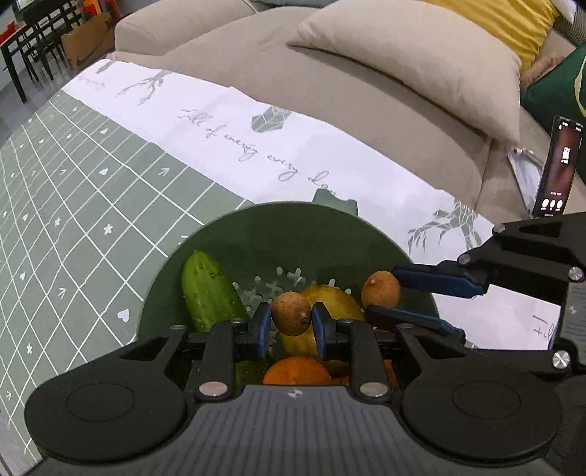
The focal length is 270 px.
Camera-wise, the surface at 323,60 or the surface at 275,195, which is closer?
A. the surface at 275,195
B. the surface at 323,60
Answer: A. the surface at 275,195
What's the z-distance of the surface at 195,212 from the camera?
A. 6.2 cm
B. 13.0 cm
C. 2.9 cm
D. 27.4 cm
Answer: D. 27.4 cm
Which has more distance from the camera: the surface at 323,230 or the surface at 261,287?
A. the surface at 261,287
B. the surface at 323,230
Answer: A. the surface at 261,287
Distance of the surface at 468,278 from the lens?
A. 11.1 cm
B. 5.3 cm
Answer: A. 11.1 cm
